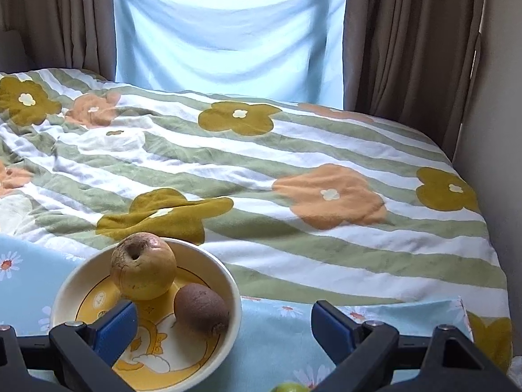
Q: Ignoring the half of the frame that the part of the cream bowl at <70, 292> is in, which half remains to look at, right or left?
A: right
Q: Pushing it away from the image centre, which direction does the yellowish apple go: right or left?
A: left
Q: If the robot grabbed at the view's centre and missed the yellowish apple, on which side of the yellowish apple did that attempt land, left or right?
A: right
